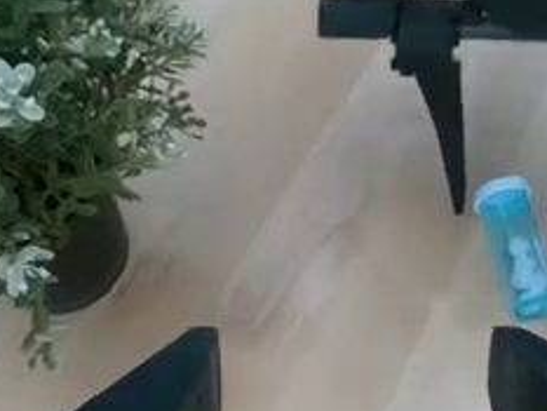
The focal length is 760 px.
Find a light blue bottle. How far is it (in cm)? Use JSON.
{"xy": [505, 198], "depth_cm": 34.3}
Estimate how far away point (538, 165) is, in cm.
37.7
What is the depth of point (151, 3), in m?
0.273
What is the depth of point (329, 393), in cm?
33.1
